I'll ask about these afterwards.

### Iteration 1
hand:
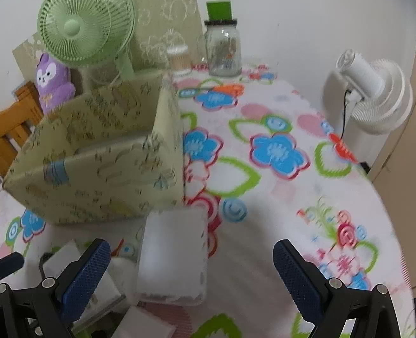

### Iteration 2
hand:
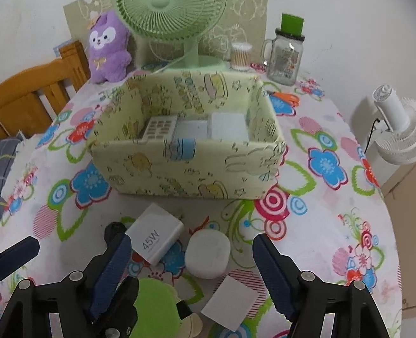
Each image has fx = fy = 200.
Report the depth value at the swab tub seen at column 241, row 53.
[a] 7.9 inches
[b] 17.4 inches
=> b
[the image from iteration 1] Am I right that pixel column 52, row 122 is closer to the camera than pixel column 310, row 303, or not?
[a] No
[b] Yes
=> a
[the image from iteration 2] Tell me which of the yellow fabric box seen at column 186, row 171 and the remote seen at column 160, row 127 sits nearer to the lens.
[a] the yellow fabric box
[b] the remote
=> a
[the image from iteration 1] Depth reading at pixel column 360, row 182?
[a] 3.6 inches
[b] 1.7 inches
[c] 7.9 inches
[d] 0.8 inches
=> c
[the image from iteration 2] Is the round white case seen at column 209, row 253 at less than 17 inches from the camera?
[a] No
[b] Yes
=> b
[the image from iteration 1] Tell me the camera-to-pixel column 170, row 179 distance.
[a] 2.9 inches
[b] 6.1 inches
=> b
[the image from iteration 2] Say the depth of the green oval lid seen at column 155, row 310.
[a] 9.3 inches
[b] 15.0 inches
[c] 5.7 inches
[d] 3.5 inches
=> c
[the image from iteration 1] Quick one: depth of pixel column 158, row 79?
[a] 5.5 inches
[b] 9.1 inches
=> b
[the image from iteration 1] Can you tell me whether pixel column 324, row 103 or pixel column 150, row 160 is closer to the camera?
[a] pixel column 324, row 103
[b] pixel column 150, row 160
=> b
